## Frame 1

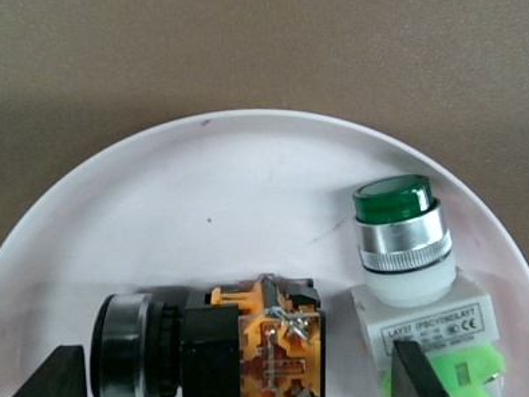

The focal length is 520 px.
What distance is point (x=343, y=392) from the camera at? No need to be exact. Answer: 181 mm.
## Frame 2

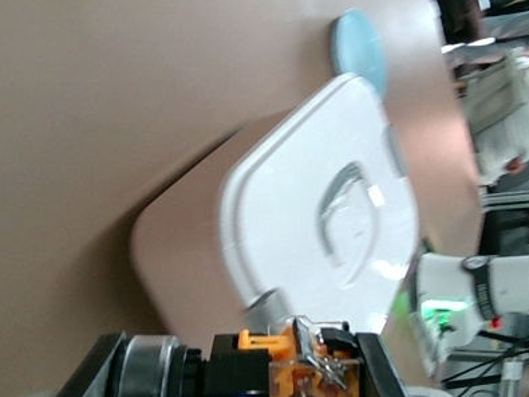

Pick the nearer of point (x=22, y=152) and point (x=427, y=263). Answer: Point (x=22, y=152).
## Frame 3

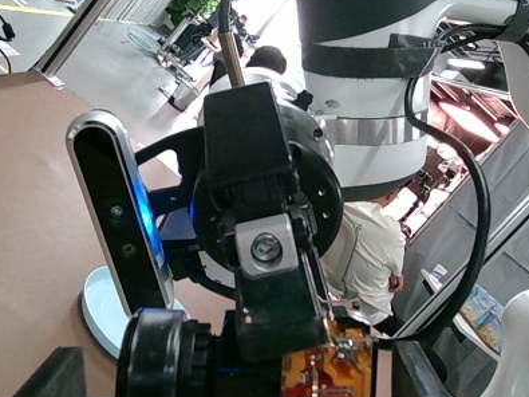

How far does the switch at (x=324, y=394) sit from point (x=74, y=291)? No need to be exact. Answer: 592 mm.
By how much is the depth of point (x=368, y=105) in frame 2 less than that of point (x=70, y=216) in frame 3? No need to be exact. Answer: 248 mm.
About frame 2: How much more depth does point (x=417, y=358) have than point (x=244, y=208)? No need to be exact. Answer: 661 mm.
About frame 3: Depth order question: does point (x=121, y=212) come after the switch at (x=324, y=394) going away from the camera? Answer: Yes.
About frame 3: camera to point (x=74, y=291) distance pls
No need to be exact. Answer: 694 mm.
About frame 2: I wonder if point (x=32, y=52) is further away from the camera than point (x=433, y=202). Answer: No.
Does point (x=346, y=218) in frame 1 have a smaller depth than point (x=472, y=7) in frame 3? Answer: Yes.
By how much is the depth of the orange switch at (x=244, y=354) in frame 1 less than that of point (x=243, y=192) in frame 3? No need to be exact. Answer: 33 mm.
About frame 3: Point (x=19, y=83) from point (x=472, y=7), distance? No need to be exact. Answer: 1013 mm.
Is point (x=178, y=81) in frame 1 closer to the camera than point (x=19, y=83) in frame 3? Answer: Yes.
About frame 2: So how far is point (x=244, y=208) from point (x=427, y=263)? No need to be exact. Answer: 799 mm.
